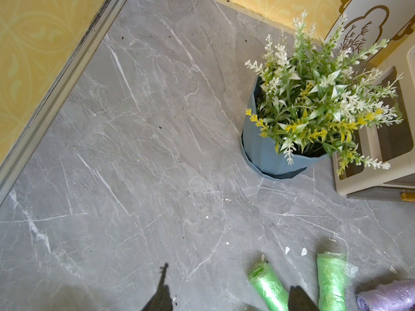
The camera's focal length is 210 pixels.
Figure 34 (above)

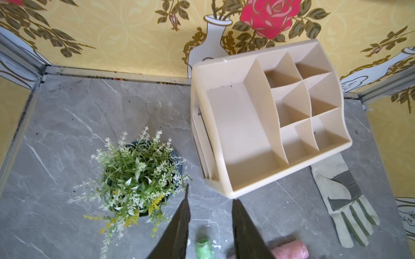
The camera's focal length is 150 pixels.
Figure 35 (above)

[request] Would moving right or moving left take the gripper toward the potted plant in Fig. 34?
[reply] Right
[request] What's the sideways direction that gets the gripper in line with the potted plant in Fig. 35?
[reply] Left
